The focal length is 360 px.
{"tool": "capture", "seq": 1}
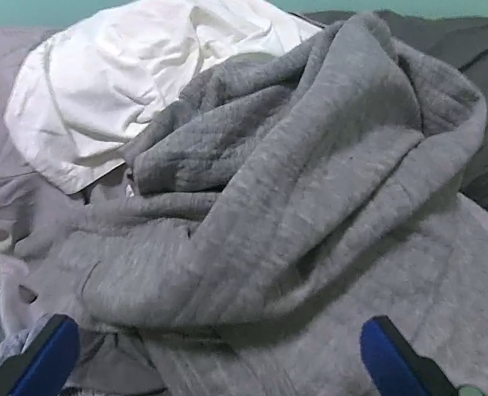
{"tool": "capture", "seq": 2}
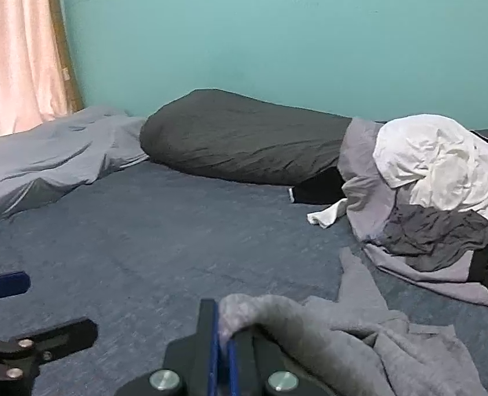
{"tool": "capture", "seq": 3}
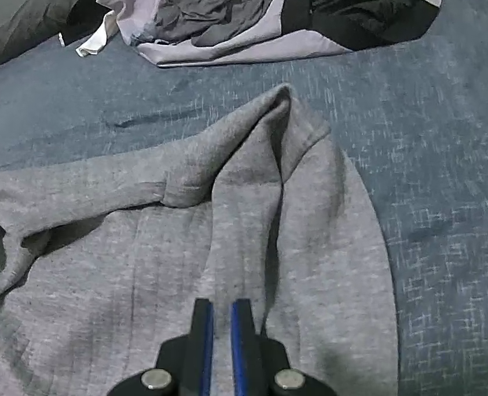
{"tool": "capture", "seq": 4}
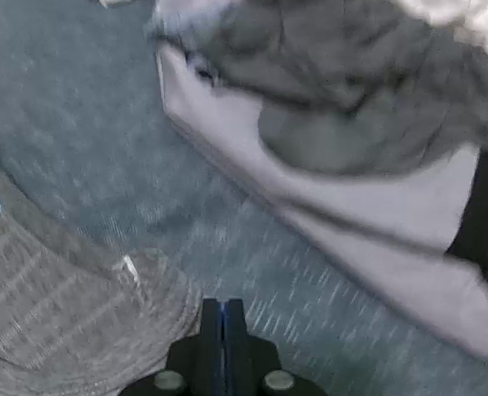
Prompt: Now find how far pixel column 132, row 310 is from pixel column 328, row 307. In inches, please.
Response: 3.9

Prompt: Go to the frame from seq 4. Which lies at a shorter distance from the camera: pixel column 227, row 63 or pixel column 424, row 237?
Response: pixel column 424, row 237

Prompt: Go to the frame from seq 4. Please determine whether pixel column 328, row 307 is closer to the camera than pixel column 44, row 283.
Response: no

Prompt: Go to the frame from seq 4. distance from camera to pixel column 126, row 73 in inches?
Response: 10.1

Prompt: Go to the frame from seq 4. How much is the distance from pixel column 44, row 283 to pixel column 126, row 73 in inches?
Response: 6.9

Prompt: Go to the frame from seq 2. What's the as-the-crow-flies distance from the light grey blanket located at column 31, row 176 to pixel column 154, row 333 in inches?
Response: 30.1

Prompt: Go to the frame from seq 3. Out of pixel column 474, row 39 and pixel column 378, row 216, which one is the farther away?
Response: pixel column 474, row 39

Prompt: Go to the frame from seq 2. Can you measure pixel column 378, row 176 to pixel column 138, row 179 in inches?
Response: 30.9

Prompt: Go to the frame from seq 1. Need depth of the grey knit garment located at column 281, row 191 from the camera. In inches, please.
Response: 6.7

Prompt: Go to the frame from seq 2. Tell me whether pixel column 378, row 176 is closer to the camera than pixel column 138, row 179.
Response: yes

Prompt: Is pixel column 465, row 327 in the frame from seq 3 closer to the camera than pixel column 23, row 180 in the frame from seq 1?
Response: yes

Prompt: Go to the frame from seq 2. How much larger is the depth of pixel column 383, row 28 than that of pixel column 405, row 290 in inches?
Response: 15.3

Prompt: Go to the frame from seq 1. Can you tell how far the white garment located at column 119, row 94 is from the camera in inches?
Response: 11.0

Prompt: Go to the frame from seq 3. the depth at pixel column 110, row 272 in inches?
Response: 10.4

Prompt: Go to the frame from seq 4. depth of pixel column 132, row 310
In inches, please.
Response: 5.9

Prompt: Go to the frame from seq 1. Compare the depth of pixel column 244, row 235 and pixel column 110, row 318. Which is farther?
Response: pixel column 110, row 318

